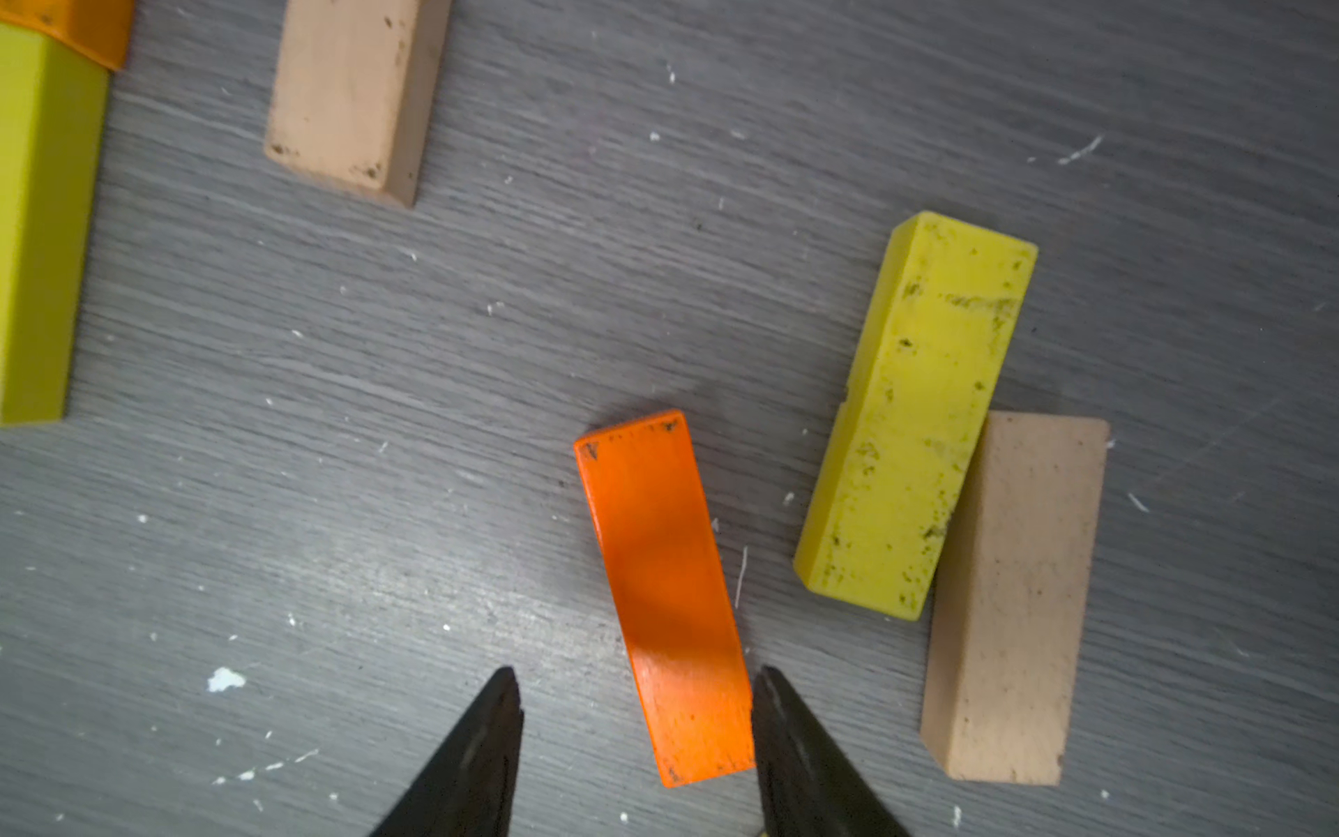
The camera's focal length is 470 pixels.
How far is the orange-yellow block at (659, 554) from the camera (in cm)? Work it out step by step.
Actual span ≈ 8.8 cm
Opposite edges: (627, 424), (715, 776)
Span in the image = √((715 − 627)² + (776 − 424)²) = 363 px
Depth = focal length × actual span / span in the image = 470 × 8.8 / 363 = 11.4 cm
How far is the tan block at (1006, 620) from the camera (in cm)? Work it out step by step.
Actual span ≈ 8.9 cm
Opposite edges: (984, 781), (1035, 414)
Span in the image = √((1035 − 984)² + (781 − 414)²) = 371 px
Depth = focal length × actual span / span in the image = 470 × 8.9 / 371 = 11.3 cm
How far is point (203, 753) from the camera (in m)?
0.143
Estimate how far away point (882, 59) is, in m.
0.120
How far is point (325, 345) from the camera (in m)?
0.131
